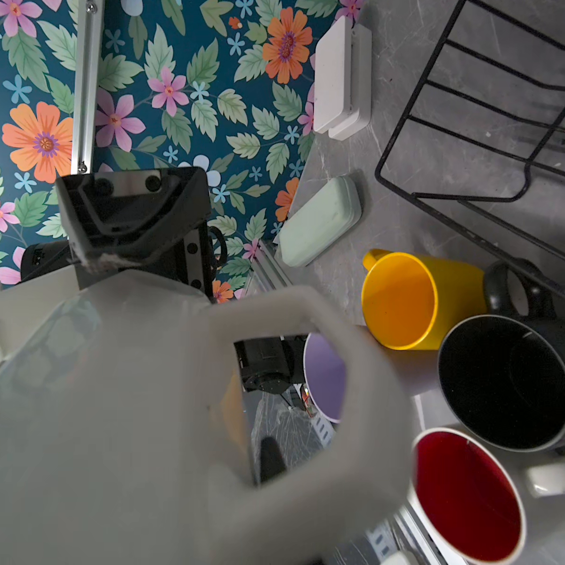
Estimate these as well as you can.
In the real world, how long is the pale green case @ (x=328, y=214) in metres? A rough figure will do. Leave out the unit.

0.16

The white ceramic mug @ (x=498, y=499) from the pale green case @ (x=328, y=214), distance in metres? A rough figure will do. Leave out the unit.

0.34

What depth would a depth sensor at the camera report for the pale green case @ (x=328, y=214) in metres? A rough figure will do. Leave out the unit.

0.46

